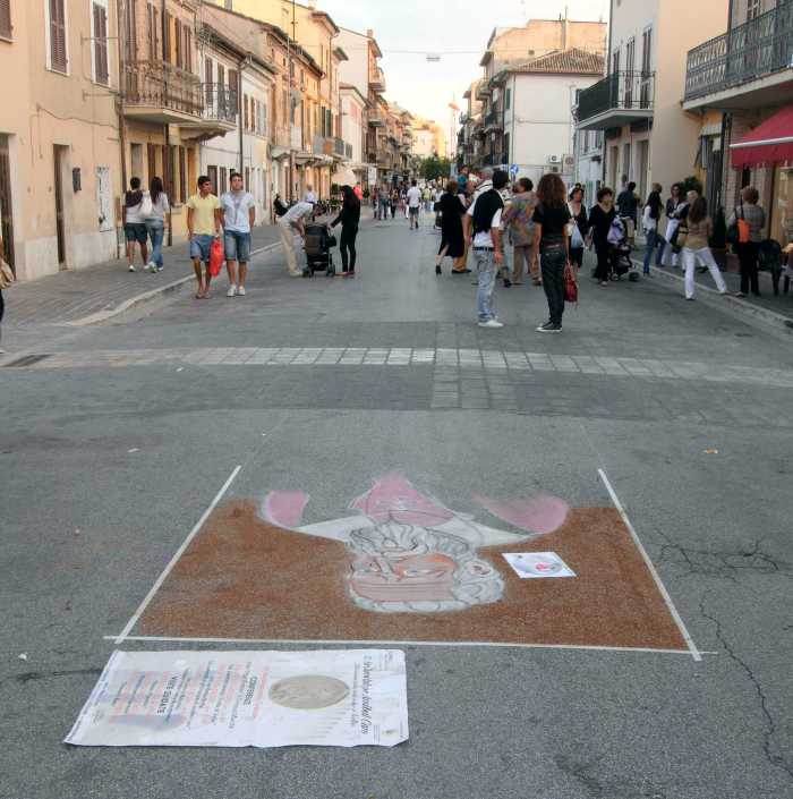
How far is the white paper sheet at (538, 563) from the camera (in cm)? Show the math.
Edges: (502, 554), (575, 576)
Physical span ≈ 34.7 cm
Span in pixels = √((575 - 502)² + (576 - 554)²) = 76 px
Focal length ≈ 1080 px
Depth = focal length · physical span / span in pixels = 1080 · 34.7 / 76 = 493.1 cm
